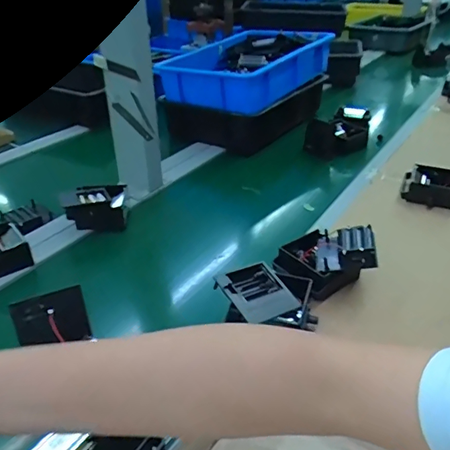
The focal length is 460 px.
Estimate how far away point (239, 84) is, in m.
1.093
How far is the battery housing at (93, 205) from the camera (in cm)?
79.1
